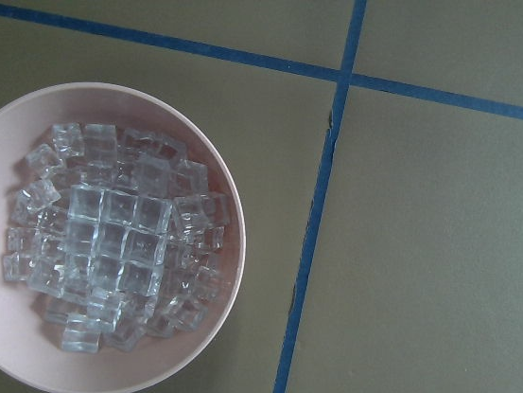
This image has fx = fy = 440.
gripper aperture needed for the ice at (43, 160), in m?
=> approximately 0.022m
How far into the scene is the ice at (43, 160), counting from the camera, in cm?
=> approximately 32.3cm
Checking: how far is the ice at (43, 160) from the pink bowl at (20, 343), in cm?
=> approximately 13.2cm
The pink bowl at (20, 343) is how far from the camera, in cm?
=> approximately 30.9cm
